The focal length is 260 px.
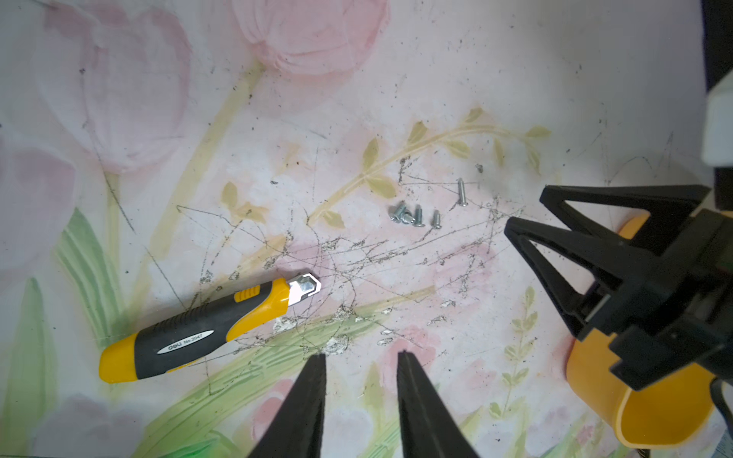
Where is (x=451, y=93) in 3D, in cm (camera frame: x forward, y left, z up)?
(22.4, -7.8, 10.6)

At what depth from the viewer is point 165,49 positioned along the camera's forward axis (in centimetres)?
17.1

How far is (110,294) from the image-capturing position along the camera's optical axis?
189 millimetres

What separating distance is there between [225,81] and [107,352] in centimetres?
19.5

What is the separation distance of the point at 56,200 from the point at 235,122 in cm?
12.5

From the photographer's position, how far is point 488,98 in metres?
0.233

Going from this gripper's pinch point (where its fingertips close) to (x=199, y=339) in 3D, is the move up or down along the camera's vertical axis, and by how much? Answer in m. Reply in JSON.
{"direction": "down", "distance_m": 0.029}

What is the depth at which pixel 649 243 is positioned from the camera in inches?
6.39

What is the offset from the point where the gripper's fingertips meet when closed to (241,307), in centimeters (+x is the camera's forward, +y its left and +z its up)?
(10.0, 9.2, -0.9)

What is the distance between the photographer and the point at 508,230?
0.196 m

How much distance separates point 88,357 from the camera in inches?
7.60

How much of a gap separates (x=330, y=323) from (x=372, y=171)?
0.437 feet

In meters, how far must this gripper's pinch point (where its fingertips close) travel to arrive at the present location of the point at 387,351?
0.178

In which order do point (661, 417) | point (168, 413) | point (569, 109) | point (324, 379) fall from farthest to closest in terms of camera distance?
point (661, 417)
point (569, 109)
point (168, 413)
point (324, 379)

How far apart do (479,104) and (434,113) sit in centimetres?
4.6

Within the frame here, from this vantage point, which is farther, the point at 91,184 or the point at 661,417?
the point at 661,417

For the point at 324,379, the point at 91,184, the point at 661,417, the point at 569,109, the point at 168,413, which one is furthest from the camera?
the point at 661,417

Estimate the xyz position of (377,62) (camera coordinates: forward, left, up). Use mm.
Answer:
(205, -13, 120)

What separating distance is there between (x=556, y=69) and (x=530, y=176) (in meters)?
0.095

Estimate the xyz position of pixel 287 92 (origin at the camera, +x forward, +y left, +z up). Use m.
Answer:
(0.193, 0.056, 0.092)

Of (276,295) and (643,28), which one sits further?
(643,28)

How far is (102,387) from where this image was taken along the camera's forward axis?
0.199 m

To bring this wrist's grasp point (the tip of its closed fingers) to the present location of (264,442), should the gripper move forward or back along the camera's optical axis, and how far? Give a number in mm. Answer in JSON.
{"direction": "back", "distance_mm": 36}

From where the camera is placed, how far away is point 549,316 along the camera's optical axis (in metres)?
0.303

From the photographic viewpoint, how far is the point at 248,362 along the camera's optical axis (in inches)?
8.83

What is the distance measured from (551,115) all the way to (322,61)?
0.737 feet

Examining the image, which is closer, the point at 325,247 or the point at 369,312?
the point at 325,247
